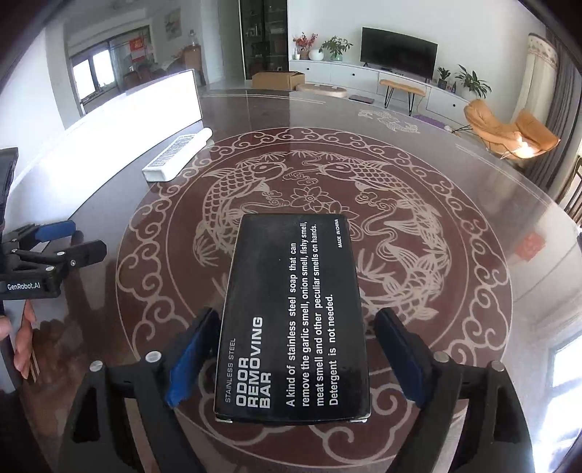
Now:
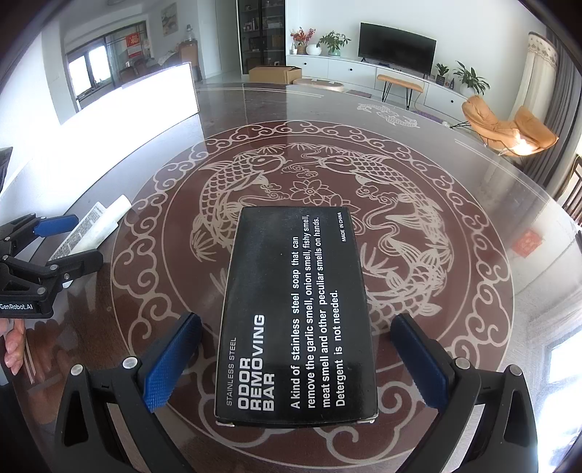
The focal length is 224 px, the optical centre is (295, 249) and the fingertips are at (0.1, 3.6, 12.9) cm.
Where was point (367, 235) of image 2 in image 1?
[366, 241]
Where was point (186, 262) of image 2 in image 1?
[189, 267]
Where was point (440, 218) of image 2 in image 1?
[438, 223]
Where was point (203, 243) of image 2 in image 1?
[205, 248]
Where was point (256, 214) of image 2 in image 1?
[256, 222]
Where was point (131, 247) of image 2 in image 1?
[136, 252]
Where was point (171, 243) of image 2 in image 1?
[175, 248]
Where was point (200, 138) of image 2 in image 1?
[203, 145]
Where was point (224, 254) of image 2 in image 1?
[225, 259]
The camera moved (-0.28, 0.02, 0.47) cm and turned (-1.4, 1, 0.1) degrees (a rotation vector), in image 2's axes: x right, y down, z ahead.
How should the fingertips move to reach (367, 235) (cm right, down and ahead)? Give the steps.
Match in image 1: (366, 241)
Lens distortion: small
Corrected for the turn = (366, 241) rotated by (1.4, -1, -0.1) degrees = (362, 235)
Parallax in x = 362 − 367 = -5 px, too small to triangulate
Estimated depth ≈ 15.1 cm
Right of the camera ≈ 5.1 cm
Down from the camera ≈ -1.0 cm
Offset = (right, down, depth) − fingertips = (5.1, -1.0, 15.1) − (0.1, 3.6, 12.9) = (5.0, -4.6, 2.2) cm
Between the fingers? no
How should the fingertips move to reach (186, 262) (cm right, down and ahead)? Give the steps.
Match in image 1: (189, 267)
Lens distortion: small
Corrected for the turn = (189, 267) rotated by (1.4, -1, -0.1) degrees = (184, 262)
Parallax in x = 184 − 186 = -2 px, too small to triangulate
Estimated depth ≈ 13.7 cm
Right of the camera ≈ -7.2 cm
Down from the camera ≈ 0.8 cm
Offset = (right, down, depth) − fingertips = (-7.2, 0.8, 13.7) − (0.1, 3.6, 12.9) = (-7.3, -2.8, 0.8) cm
Between the fingers? no
